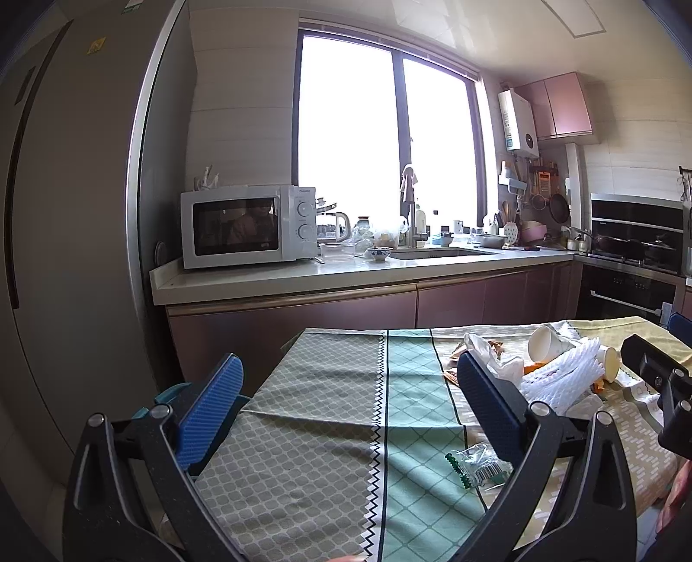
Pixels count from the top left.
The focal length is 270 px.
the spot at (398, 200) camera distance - 1525 millimeters
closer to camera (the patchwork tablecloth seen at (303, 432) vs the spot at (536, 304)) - the patchwork tablecloth seen at (303, 432)
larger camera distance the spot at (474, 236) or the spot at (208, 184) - the spot at (474, 236)
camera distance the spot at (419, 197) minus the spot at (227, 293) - 945 millimeters
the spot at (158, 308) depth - 579 millimeters
